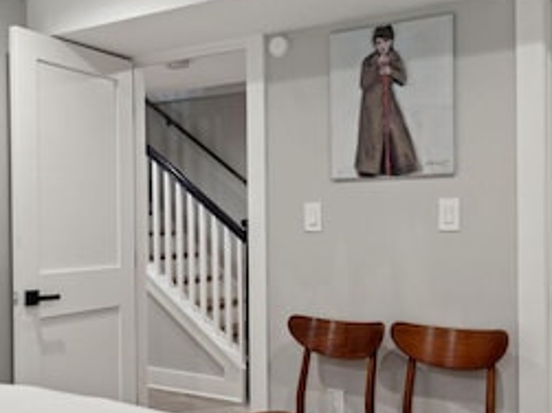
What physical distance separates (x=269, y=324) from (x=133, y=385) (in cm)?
83

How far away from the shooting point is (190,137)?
6.53 m

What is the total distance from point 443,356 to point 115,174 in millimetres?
1780

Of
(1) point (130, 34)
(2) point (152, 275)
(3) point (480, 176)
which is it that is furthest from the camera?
(2) point (152, 275)

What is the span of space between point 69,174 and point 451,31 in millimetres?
1746

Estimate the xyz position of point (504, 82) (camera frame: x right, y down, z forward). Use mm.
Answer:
(855, -458, 2665)

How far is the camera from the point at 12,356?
300cm

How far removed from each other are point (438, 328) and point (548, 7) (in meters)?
1.26

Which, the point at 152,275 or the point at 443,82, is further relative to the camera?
the point at 152,275

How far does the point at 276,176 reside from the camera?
3130 mm

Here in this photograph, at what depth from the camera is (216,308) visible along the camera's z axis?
4.94 m

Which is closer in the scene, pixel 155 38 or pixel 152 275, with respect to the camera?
pixel 155 38

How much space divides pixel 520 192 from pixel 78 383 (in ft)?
6.77

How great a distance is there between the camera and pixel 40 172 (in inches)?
118

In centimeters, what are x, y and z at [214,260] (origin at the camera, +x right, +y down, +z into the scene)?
(-46, 41, 508)

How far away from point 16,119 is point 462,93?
181 cm

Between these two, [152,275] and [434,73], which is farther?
[152,275]

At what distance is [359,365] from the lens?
2916mm

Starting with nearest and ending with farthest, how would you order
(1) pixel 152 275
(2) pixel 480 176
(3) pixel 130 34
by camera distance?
(2) pixel 480 176
(3) pixel 130 34
(1) pixel 152 275

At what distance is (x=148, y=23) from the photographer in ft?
9.87

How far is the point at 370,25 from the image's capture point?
2937 mm

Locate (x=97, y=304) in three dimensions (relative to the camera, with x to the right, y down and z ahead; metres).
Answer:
(-0.84, 0.47, 3.22)

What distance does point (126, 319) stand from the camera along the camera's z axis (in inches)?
134
